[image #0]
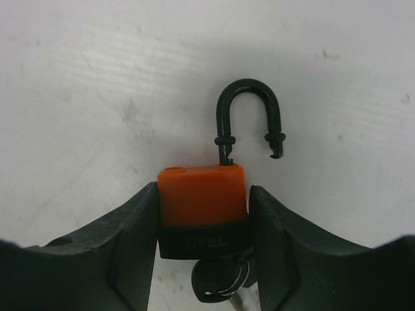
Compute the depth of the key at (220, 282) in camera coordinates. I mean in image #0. 13.8 centimetres.
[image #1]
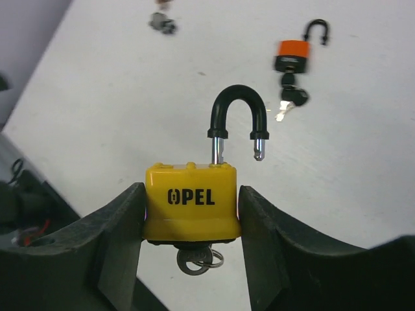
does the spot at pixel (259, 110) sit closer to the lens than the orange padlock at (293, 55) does Yes.
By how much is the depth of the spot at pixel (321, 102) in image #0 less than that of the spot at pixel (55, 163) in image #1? 43.1 centimetres.
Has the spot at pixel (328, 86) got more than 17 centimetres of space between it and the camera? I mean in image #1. Yes.
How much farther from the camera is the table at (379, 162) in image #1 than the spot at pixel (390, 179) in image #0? 21.3 centimetres.
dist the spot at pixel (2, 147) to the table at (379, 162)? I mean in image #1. 75.3 centimetres.
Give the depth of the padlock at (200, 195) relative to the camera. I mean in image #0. 12.9 centimetres.
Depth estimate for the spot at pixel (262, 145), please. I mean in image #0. 14.8 centimetres.
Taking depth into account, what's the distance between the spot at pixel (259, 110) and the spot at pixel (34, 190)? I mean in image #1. 57.5 centimetres.
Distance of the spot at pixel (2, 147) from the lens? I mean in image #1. 63.8 centimetres.
